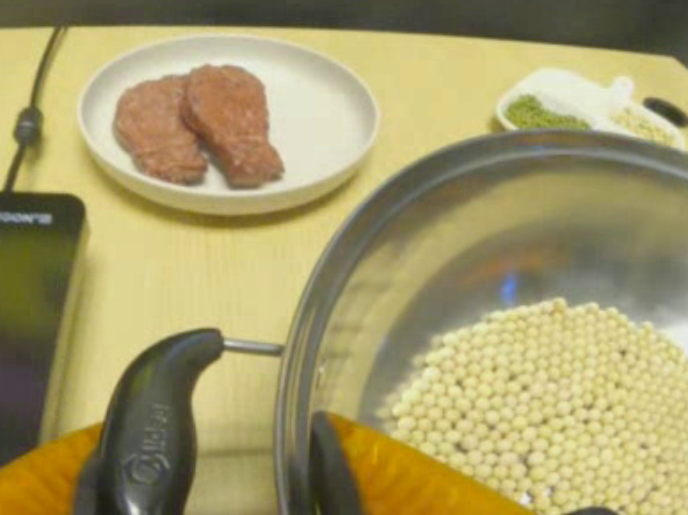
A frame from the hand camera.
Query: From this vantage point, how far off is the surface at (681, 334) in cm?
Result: 25.8
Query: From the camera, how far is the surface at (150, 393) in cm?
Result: 12.5
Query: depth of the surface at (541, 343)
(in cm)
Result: 24.4
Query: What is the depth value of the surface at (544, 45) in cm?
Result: 59.5
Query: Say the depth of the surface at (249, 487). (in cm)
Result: 23.1
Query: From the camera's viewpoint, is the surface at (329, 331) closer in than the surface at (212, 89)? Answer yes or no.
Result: yes
